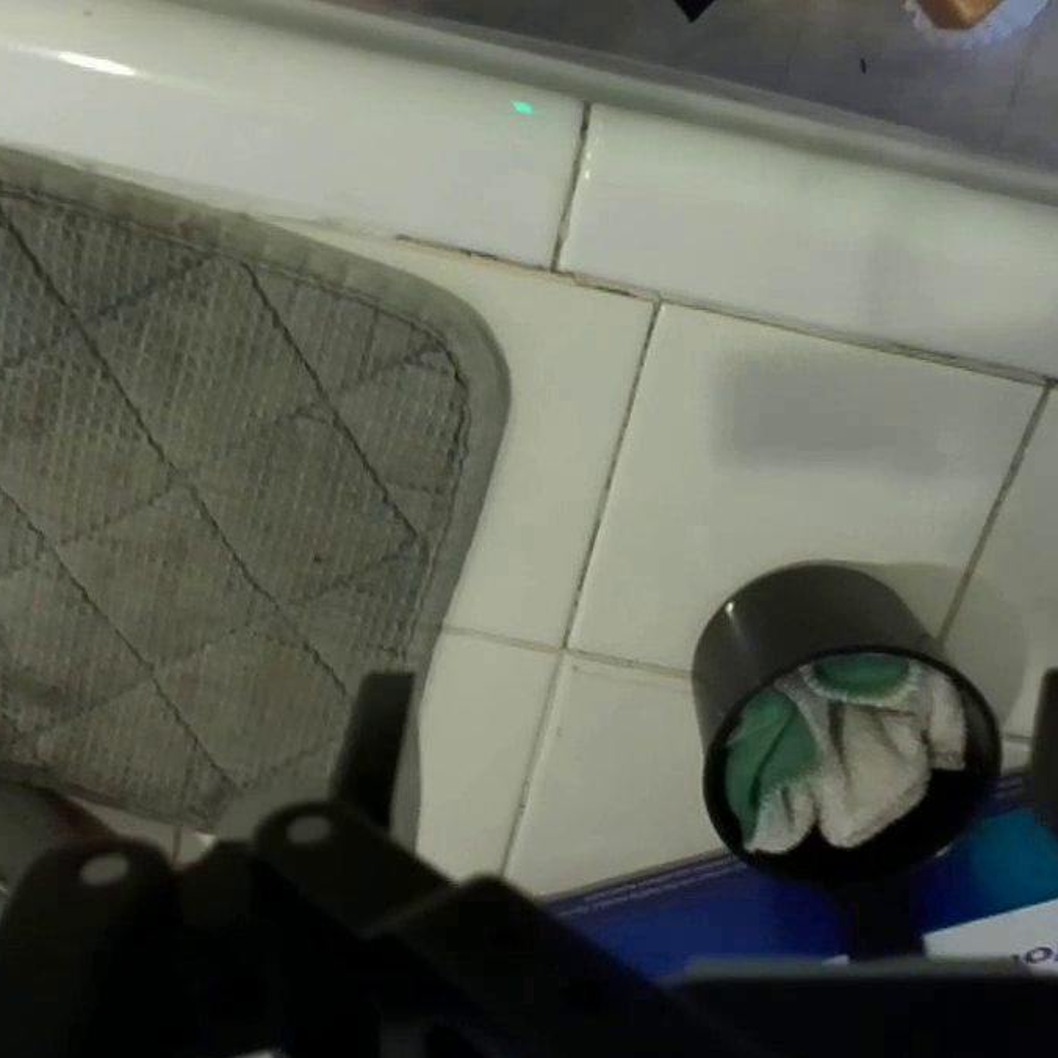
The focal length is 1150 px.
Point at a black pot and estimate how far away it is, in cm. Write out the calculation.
Location: (811, 612)
Edges: (705, 630), (953, 840)
Size in the image = √((953 − 705)² + (840 − 630)²) = 325 px
Actual size ≈ 9.5 cm
Depth = focal length × actual size / size in the image = 1150 × 9.5 / 325 = 33.6 cm
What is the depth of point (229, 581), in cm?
34.8
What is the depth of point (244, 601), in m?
0.352
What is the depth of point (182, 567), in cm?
34.6
